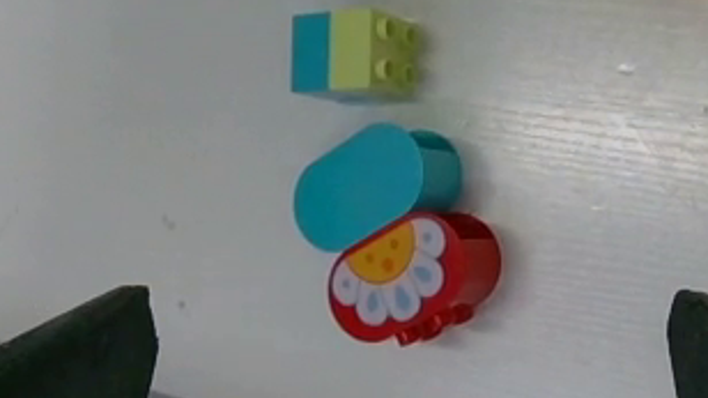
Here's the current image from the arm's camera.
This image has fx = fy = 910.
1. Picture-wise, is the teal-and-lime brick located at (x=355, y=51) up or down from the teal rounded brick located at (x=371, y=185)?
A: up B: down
A
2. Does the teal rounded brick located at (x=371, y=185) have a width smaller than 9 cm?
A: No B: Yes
B
